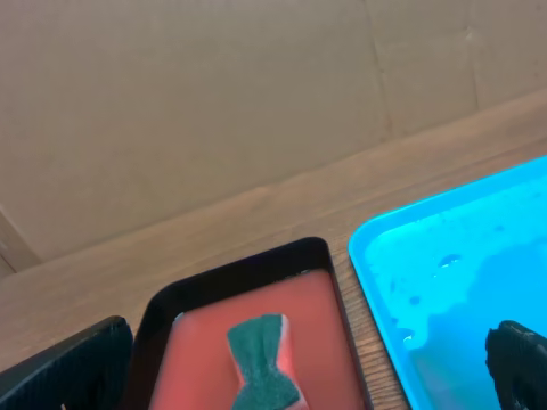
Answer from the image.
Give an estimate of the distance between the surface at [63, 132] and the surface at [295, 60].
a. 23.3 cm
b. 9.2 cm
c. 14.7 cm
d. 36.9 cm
d

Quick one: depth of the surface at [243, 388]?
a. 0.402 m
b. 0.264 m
b

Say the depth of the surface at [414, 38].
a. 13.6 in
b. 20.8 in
b

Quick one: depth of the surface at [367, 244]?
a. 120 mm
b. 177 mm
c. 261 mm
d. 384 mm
d

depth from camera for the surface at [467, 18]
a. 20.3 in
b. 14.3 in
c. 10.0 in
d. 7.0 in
a

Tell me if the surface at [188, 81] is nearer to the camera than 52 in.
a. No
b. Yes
b

